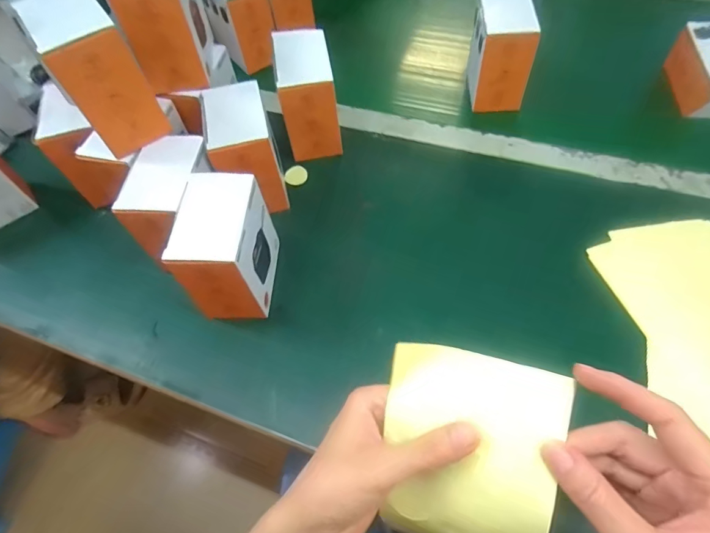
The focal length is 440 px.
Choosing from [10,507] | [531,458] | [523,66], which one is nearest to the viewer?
[531,458]

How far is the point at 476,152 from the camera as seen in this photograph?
0.57 m

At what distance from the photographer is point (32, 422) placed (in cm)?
112.2

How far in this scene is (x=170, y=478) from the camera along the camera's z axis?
1.19 meters

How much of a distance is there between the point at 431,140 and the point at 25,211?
1.794 feet

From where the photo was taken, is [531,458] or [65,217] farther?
[65,217]

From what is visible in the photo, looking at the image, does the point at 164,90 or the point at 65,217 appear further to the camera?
the point at 65,217

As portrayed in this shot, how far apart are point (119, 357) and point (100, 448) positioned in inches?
36.91

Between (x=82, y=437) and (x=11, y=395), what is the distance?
8.36 inches

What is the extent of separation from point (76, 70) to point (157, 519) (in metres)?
1.18

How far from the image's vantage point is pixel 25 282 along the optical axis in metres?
0.53

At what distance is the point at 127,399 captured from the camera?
1.20 metres

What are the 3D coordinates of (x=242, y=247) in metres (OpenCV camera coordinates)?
(-0.099, -0.017, 0.386)

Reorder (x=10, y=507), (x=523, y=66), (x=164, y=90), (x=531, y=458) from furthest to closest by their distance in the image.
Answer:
(x=10, y=507) → (x=523, y=66) → (x=164, y=90) → (x=531, y=458)

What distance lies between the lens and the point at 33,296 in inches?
20.44

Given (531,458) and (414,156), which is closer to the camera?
(531,458)

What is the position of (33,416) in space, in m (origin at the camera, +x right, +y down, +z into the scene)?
(-0.823, 0.384, 1.118)

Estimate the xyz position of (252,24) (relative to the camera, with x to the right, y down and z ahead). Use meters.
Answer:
(-0.153, -0.359, 0.650)

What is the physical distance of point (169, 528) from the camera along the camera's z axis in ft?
3.74

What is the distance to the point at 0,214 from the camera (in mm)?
569

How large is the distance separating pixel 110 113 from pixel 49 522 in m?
1.22

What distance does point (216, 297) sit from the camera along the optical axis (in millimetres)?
420

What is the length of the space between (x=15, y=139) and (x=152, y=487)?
3.099ft
